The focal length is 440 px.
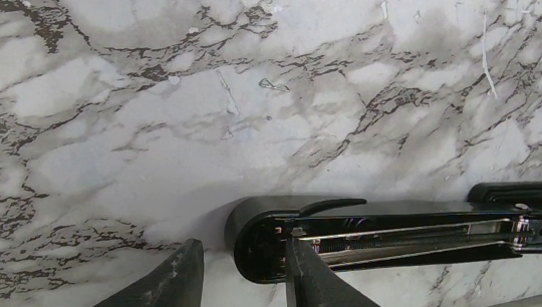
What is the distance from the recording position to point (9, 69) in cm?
12.9

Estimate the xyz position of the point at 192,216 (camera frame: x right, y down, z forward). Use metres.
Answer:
(-0.030, 0.024, 0.162)

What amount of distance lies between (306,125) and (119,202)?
0.077m

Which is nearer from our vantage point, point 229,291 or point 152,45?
point 152,45

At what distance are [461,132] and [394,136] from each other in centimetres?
4.0

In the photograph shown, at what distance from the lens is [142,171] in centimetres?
15.1

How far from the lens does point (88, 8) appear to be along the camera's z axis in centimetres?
13.6

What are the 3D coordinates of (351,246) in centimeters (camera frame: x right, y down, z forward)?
(3.1, 3.6, 16.6)

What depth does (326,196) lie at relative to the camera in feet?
0.610

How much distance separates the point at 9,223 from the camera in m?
0.136

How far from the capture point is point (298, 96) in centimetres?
17.1

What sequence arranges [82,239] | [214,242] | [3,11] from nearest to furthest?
[3,11]
[82,239]
[214,242]

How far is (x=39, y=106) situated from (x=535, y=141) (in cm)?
23.8

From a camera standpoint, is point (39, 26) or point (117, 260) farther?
point (117, 260)

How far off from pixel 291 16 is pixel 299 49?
0.48 inches

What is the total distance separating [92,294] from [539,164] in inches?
9.30

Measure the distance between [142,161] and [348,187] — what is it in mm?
89

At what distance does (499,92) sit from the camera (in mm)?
217

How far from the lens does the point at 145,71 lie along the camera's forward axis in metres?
0.146

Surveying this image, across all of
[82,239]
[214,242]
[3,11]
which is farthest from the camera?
[214,242]

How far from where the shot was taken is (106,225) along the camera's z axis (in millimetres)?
149

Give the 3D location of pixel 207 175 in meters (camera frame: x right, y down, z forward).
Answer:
(-0.024, 0.008, 0.162)
